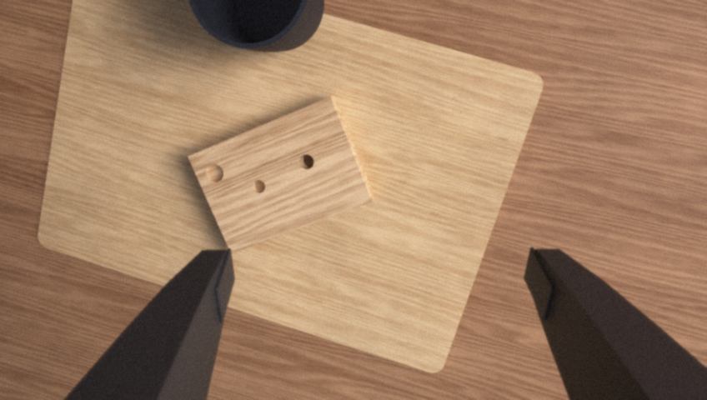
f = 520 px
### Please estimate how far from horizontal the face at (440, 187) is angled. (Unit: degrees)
0°.

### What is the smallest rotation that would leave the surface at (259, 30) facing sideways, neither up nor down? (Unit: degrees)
90°.

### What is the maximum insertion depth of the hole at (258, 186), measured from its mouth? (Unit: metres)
0.006 m.

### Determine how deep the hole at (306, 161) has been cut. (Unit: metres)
0.013 m.

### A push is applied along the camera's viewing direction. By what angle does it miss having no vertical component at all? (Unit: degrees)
77°.

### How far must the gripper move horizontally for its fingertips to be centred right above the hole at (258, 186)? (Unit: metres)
0.103 m.

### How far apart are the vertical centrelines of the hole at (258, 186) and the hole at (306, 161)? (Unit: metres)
0.039 m.

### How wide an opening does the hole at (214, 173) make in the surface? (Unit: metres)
0.013 m.

